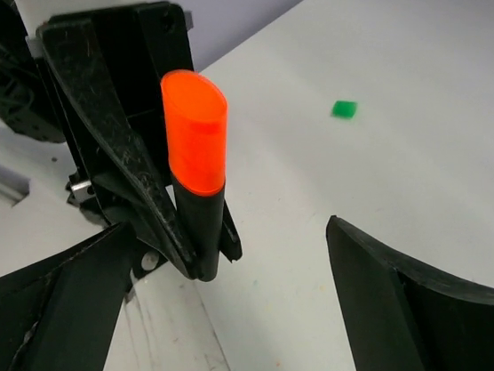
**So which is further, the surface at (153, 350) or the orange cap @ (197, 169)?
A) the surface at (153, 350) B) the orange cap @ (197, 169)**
A

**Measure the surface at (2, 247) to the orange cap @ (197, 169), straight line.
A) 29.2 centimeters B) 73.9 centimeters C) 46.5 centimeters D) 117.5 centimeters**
B

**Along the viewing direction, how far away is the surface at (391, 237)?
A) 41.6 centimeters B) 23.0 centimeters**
A

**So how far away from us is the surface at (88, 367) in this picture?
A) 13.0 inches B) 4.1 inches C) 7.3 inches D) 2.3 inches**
B

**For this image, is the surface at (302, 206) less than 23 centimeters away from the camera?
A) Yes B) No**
B

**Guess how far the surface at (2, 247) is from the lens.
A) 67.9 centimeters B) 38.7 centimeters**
A

